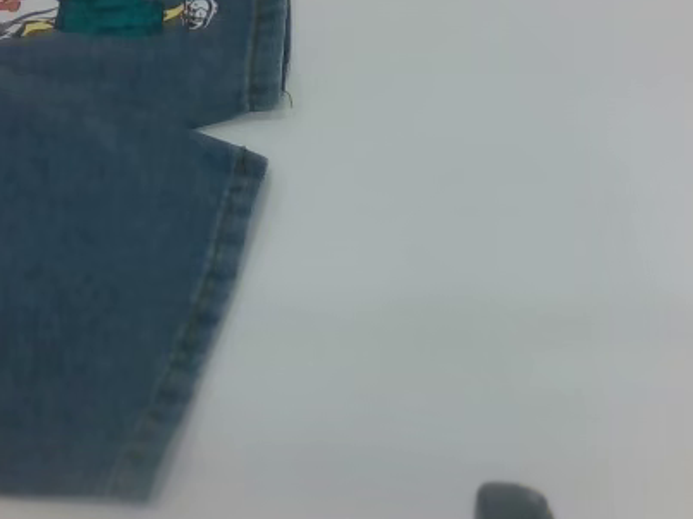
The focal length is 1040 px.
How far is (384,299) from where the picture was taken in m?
0.479

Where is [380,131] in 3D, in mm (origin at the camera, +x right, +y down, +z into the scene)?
(18, -66, 536)

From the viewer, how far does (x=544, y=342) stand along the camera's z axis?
0.468 meters

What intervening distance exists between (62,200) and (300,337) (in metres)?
0.136

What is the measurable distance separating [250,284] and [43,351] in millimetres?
96

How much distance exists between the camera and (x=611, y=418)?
44.8 cm

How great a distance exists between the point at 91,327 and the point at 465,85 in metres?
0.231

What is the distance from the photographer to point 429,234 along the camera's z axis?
500 mm

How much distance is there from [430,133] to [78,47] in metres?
0.195

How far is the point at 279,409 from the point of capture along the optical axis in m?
0.448

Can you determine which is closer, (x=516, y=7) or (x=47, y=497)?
(x=47, y=497)

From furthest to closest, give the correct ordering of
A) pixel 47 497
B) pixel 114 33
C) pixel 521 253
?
1. pixel 114 33
2. pixel 521 253
3. pixel 47 497

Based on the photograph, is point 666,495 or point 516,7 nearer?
point 666,495

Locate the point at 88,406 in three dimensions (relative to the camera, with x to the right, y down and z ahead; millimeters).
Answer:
(-110, 63, 445)

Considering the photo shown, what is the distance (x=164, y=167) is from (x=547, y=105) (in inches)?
7.86

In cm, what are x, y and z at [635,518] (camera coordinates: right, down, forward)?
(11.7, 10.5, 42.3)

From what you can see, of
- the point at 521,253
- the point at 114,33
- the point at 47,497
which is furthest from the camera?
the point at 114,33

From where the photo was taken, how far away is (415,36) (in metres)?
0.574

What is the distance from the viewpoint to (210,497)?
0.425m

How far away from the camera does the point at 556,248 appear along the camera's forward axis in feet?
1.629

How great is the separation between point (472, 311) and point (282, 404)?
9.7cm

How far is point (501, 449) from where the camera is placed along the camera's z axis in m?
0.439

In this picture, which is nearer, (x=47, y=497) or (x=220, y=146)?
(x=47, y=497)
